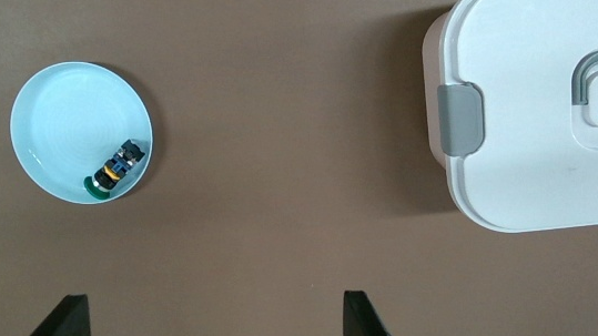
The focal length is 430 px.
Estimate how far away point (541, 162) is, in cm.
38.4
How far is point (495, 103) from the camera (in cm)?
37.5
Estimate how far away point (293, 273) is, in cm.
59.2
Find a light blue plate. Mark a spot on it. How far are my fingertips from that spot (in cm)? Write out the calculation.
Where the fingertips would meet: pixel (219, 300), depth ≈ 16.4 cm
Light blue plate: pixel (77, 111), depth ≈ 55.9 cm
Ahead = object depth - fingertip depth = 55.9 - 16.4 = 39.5 cm
Right of the fingertips ≈ -21.0 cm
Down from the fingertips ≈ -9.7 cm
Straight-line distance = √(ahead² + right² + down²) = √(39.5² + (-21.0)² + (-9.7)²) = 45.8 cm
